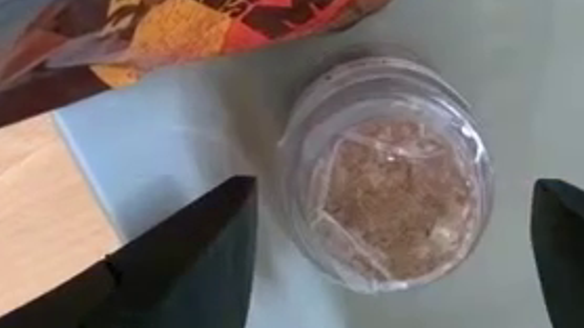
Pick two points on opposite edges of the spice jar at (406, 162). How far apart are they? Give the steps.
True size ≈ 3.6 cm
Edges: (283, 204), (480, 138)
Size in pixels = sqrt((480 - 283)^2 + (204 - 138)^2) = 208 px
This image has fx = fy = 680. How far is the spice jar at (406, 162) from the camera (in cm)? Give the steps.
Depth = focal length * true size / size in pixels = 680 * 3.6 / 208 = 11.8 cm
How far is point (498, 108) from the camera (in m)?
0.170
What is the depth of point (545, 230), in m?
0.100
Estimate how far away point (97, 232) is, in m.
0.181
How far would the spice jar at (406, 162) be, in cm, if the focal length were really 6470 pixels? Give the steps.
Depth = focal length * true size / size in pixels = 6470 * 3.6 / 208 = 112.0 cm
